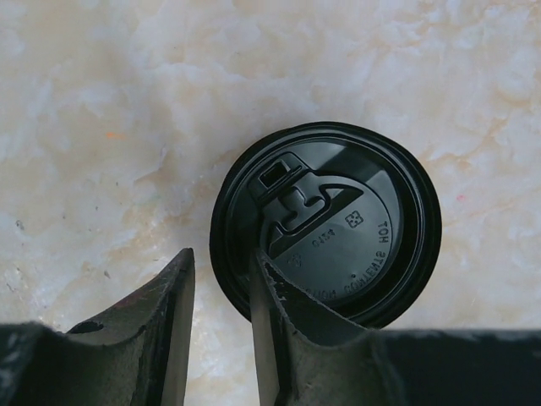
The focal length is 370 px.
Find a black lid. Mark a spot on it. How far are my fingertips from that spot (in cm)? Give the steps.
Where the fingertips would meet: pixel (222, 256), depth ≈ 14.9 cm
Black lid: pixel (327, 199), depth ≈ 15.7 cm
Ahead = object depth - fingertip depth = 15.7 - 14.9 = 0.8 cm
Right of the fingertips ≈ 4.5 cm
Down from the fingertips ≈ -2.3 cm
Straight-line distance = √(ahead² + right² + down²) = √(0.8² + 4.5² + (-2.3)²) = 5.1 cm
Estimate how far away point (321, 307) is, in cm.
9.0
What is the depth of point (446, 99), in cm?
21.1
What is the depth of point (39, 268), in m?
0.211
